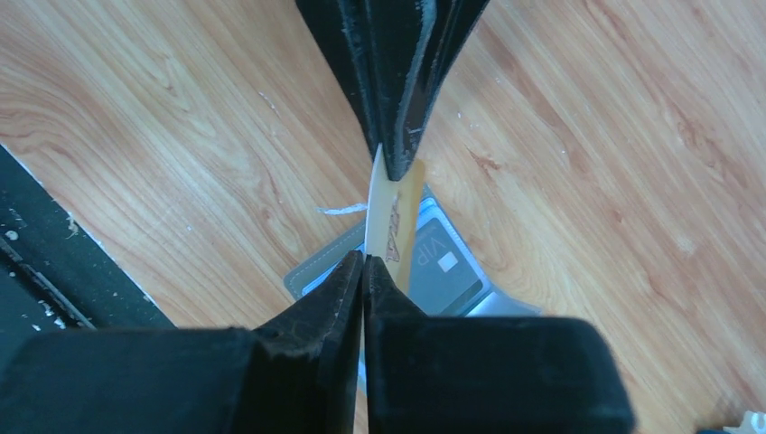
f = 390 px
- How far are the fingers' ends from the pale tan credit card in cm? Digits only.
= 3
